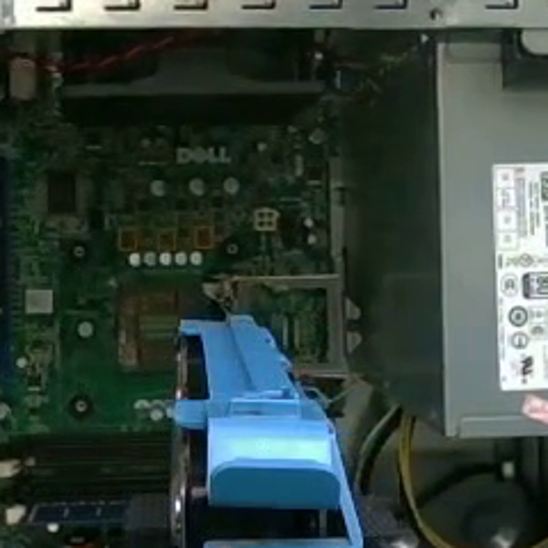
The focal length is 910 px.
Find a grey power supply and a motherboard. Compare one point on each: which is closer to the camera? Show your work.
Grey power supply: pixel (519, 252), depth ≈ 31.1 cm
Motherboard: pixel (133, 252), depth ≈ 43.5 cm
Comparison: 31.1 < 43.5
Closer: grey power supply
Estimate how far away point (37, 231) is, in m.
0.441
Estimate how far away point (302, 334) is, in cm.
44.1
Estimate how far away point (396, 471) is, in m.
0.447
